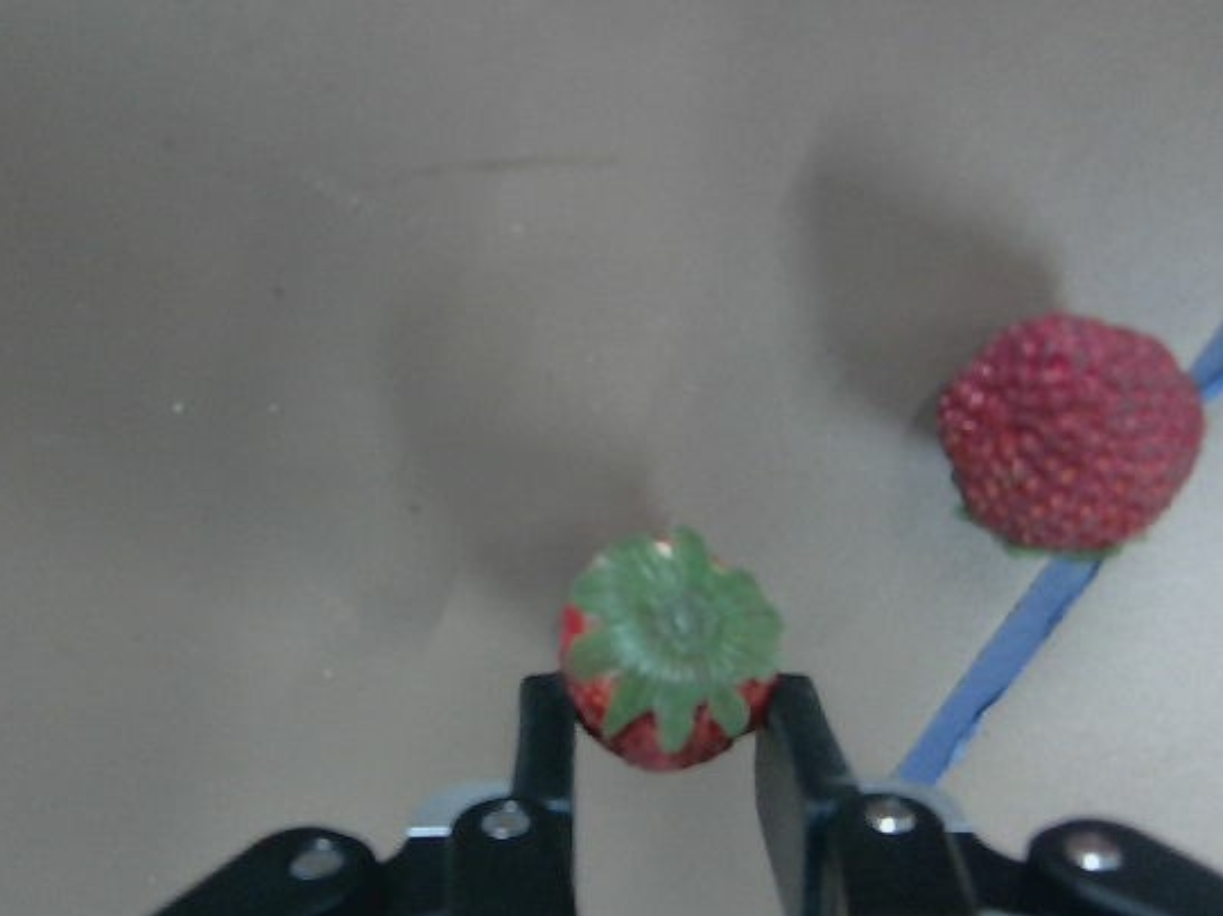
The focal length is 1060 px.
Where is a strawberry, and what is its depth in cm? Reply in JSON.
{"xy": [1074, 419], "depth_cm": 12.6}
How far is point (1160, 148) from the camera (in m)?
0.14
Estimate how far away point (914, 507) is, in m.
0.16
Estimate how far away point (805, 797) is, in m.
0.12
